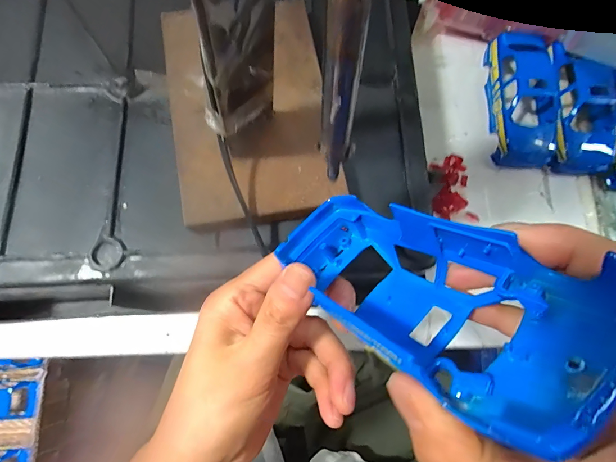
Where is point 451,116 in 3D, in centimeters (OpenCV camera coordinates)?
(14.2, -11.3, 34.8)

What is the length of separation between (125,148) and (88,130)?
0.028m

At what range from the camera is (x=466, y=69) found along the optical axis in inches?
14.16

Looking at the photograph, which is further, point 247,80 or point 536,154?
point 536,154

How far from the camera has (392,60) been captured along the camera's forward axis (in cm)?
25.4

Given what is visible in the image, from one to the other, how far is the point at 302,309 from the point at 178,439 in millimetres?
79

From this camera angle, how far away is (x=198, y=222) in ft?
0.680

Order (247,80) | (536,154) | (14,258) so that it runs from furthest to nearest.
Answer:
(536,154) → (14,258) → (247,80)

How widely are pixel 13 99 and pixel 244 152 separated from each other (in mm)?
168

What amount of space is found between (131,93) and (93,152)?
0.163 ft

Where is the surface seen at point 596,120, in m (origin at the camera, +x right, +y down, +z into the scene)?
(0.283, -0.108, 0.344)

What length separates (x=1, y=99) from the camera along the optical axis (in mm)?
239

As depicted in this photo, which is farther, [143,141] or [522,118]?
[522,118]

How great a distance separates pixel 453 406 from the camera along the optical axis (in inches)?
3.87

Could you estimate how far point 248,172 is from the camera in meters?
0.215

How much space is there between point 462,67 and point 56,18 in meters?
0.358

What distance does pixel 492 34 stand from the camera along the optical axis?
353 millimetres

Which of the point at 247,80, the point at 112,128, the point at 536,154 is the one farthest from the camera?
the point at 536,154

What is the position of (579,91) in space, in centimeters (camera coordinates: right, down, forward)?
(24.5, -12.6, 31.7)

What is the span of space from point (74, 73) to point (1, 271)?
0.468 ft

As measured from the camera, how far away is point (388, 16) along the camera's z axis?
0.264 meters

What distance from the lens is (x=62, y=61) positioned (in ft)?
0.823
